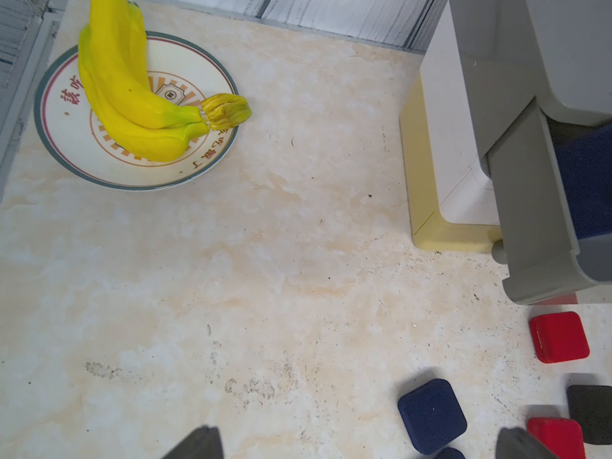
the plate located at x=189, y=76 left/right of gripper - left
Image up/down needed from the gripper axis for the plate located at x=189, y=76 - up
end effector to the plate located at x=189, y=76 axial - 35.8 cm
